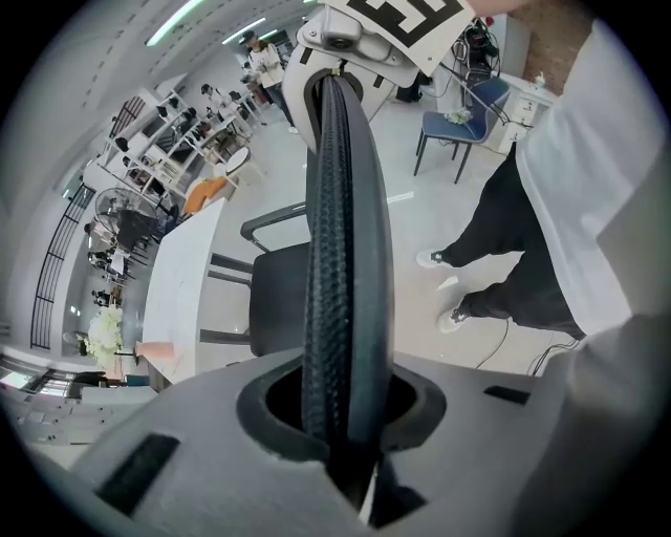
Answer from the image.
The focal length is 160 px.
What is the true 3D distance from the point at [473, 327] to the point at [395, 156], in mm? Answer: I get 1571 mm.
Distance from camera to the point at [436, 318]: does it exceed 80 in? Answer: Nope.
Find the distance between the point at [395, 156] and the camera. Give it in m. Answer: The point at [395, 156] sits about 1.302 m away.
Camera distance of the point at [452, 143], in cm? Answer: Around 113.8 cm.
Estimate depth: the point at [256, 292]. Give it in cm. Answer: It's about 67.1 cm away.
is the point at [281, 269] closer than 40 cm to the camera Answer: Nope.
